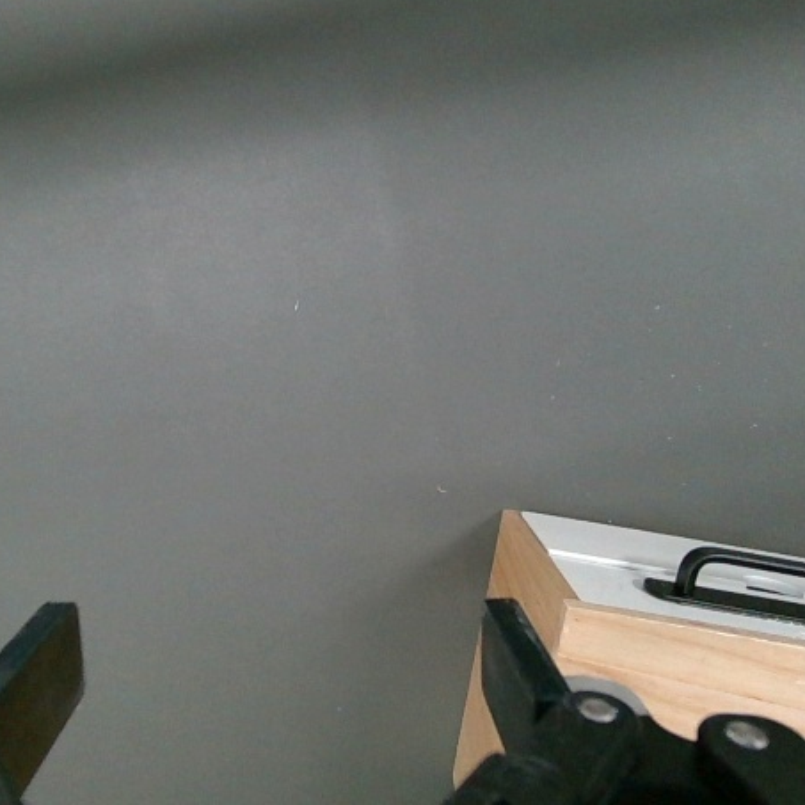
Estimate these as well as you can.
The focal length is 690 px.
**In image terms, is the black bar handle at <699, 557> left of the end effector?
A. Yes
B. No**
B. No

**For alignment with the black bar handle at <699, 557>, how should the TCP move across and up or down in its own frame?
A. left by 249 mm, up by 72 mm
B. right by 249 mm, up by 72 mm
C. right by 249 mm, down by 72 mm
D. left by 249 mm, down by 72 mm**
C. right by 249 mm, down by 72 mm

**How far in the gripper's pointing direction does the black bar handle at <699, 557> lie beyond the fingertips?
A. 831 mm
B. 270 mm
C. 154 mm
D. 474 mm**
B. 270 mm

